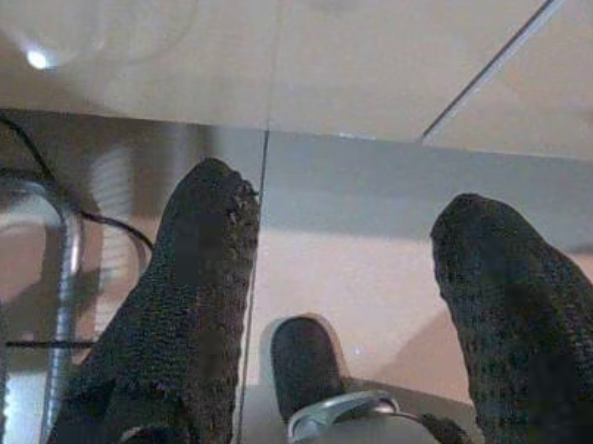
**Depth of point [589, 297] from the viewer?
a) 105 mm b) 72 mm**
b)

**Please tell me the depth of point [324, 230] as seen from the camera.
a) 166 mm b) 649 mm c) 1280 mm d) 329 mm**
b)

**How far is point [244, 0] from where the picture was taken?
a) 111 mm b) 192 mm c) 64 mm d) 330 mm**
d)

